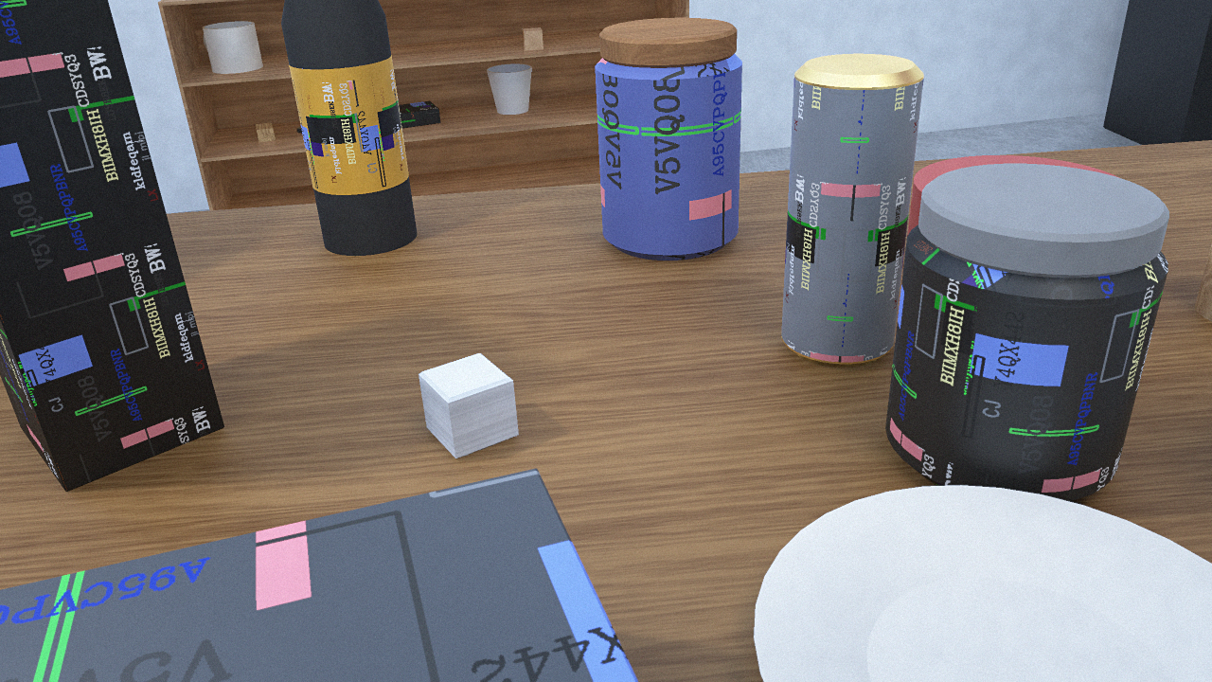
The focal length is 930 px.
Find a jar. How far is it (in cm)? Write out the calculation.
Location: (669, 136)
Endpoints: (598, 139), (739, 139)
Size in pixels = 739 - 598 = 141 px
Real size ≈ 8.1 cm
Depth = focal length * real size / size in pixels = 930 * 8.1 / 141 = 53.4 cm
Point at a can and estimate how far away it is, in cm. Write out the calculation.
Location: (848, 205)
Endpoints: (830, 365), (861, 54)
Size in pixels = sqrt((861 - 830)^2 + (365 - 54)^2) = 313 px
Real size ≈ 13.7 cm
Depth = focal length * real size / size in pixels = 930 * 13.7 / 313 = 40.7 cm
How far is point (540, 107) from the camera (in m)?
1.87
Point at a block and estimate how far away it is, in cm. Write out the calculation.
Location: (469, 404)
Endpoints: (455, 361), (484, 448)
Size in pixels = sqrt((484 - 455)^2 + (448 - 361)^2) = 92 px
Real size ≈ 3.8 cm
Depth = focal length * real size / size in pixels = 930 * 3.8 / 92 = 38.4 cm
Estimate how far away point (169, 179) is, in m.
2.59
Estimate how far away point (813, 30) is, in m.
2.80
